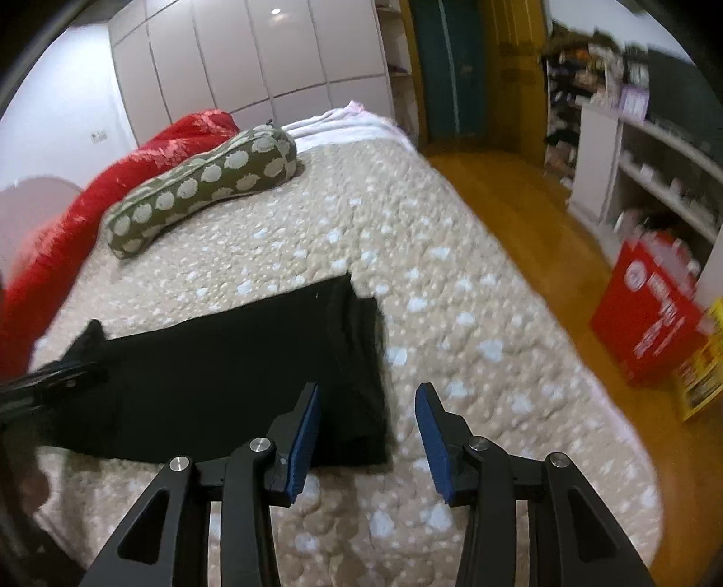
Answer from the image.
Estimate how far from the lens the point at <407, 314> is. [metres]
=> The point at <407, 314> sits about 0.180 m away.
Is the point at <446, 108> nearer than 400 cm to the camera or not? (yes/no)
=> Yes
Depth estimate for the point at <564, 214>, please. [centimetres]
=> The camera is 121.1 cm from the point at <564, 214>.
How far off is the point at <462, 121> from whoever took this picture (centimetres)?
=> Roughly 239.1 cm from the viewpoint.
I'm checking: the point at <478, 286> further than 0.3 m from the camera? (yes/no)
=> No
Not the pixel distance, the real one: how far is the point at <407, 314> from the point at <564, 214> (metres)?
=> 1.645 m
